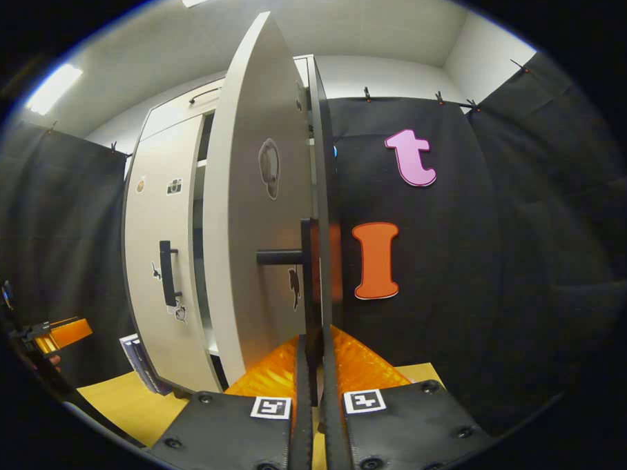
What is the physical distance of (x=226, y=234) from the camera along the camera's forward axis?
102 millimetres

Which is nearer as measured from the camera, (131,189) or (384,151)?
(131,189)

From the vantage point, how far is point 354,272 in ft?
2.514

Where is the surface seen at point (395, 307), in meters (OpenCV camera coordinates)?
(0.302, 0.299, 0.733)

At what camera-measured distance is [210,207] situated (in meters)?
0.103

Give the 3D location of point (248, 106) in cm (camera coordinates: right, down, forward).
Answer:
(-4.3, -9.9, 12.2)

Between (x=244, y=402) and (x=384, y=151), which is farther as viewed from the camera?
(x=384, y=151)

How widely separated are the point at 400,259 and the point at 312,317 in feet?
2.282

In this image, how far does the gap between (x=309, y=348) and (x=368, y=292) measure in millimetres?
684

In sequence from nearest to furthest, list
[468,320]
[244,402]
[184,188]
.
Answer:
[244,402] → [184,188] → [468,320]

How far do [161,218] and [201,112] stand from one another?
28.5cm

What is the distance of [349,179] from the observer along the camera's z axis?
79.5cm

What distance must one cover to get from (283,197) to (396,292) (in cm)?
69.5

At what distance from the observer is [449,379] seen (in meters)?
0.638

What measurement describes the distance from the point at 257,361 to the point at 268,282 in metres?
0.061

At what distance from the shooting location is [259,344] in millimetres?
118

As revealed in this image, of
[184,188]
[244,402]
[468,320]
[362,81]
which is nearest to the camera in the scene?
[244,402]

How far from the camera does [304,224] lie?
12.6 centimetres

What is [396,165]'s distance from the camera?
774mm

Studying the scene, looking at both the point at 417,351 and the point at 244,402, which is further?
the point at 417,351

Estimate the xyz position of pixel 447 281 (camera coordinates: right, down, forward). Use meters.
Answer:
(0.507, 0.196, 0.706)

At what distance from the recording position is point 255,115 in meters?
0.132

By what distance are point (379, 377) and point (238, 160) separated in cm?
14.4
